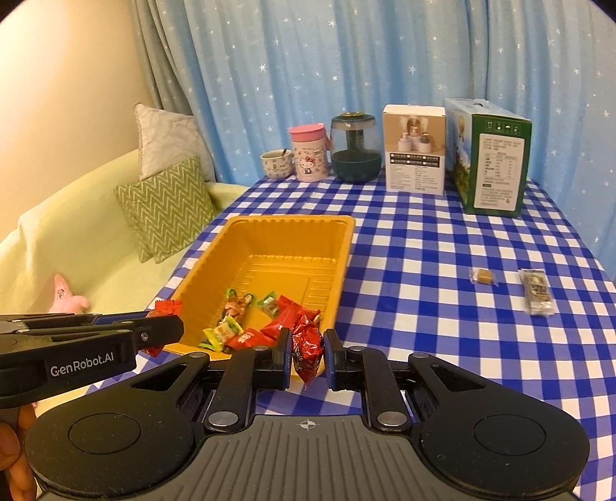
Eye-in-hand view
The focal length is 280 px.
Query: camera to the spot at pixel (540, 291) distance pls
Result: roughly 303 mm
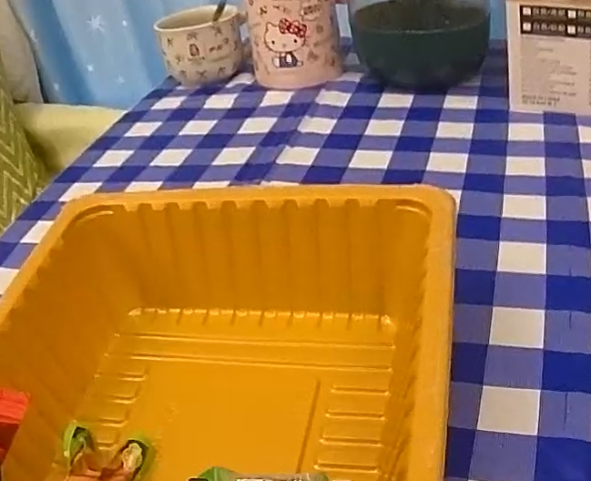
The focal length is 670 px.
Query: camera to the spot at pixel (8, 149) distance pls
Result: roughly 1143 mm
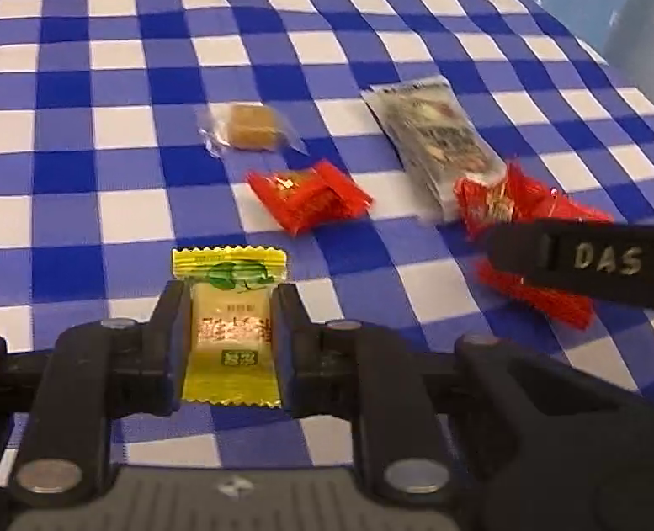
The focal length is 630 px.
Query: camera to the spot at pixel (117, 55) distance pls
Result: roughly 299 mm
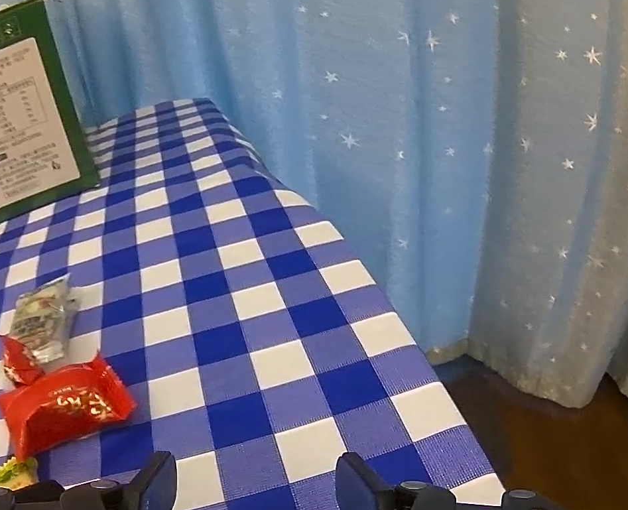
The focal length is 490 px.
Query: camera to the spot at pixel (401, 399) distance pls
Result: roughly 223 mm
